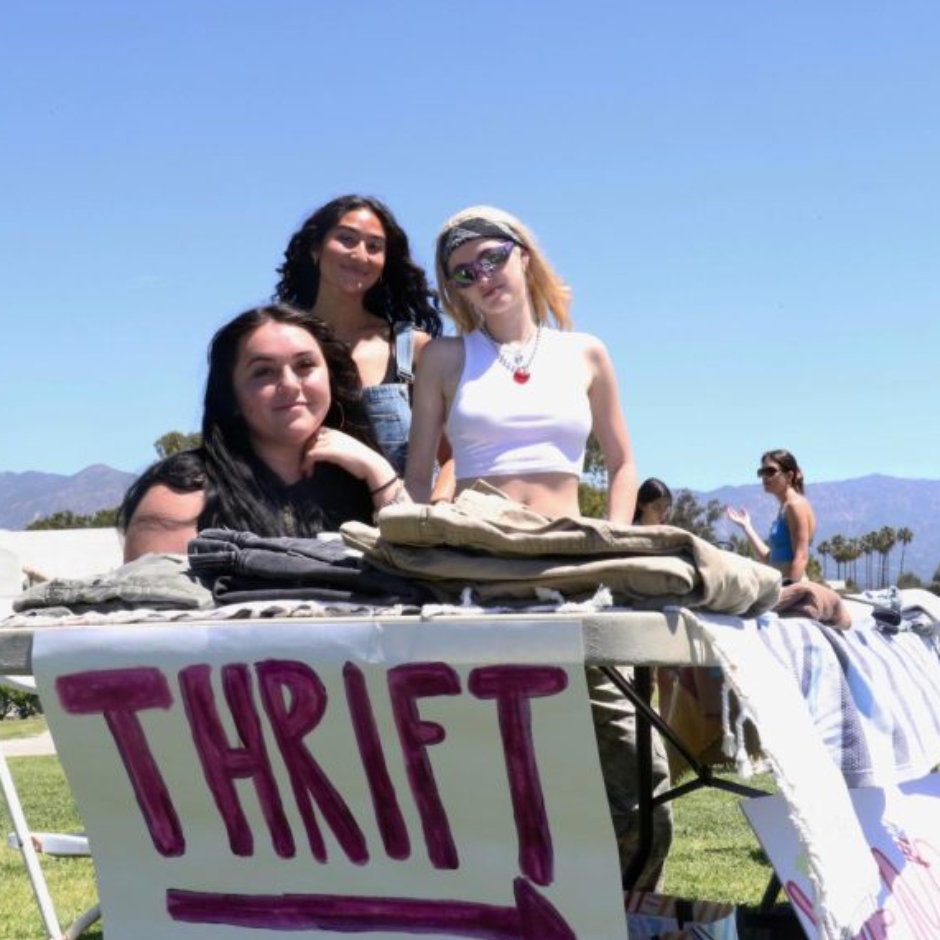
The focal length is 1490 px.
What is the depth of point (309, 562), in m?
2.396
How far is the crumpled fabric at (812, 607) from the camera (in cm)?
272.3
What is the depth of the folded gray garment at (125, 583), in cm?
250.0
